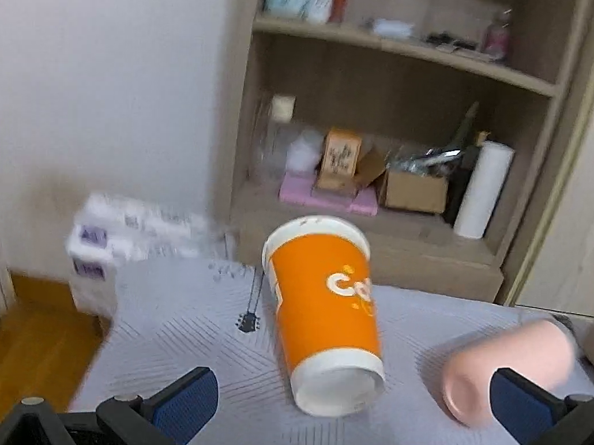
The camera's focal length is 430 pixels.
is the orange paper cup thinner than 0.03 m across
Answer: No
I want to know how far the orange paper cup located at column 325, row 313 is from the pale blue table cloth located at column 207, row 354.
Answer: Approx. 0.102 m
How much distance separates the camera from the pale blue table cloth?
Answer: Approx. 0.304 m
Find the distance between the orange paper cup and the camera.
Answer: Approx. 0.273 m
